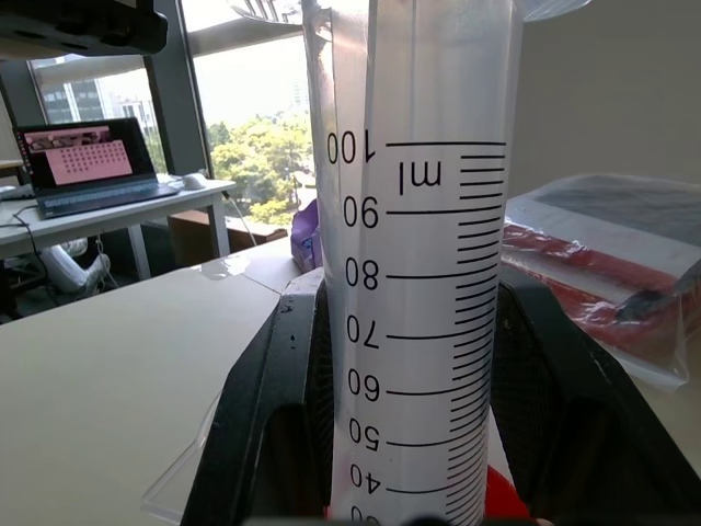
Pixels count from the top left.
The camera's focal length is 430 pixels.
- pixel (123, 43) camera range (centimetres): 12.3
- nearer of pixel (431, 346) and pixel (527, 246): pixel (431, 346)
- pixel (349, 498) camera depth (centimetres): 8.7
